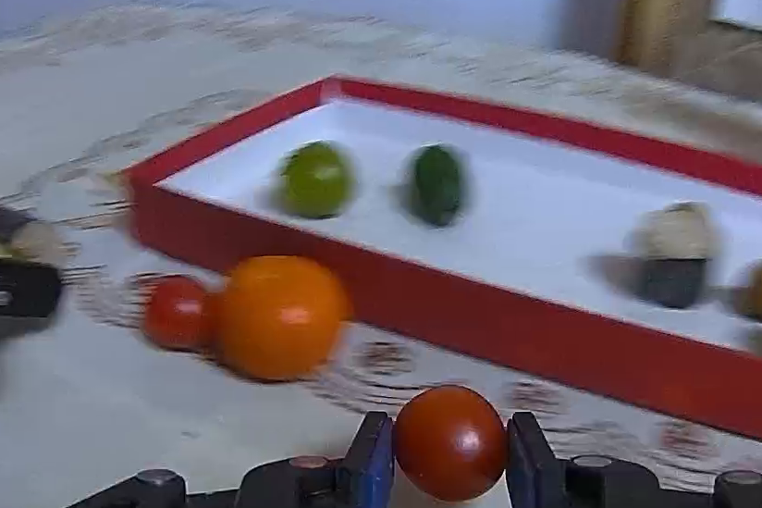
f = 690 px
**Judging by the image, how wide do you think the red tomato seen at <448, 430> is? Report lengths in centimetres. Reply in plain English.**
Maybe 2.3 cm.

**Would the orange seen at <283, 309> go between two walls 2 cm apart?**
Nope.

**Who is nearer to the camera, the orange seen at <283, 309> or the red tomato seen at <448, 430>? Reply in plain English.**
That would be the red tomato.

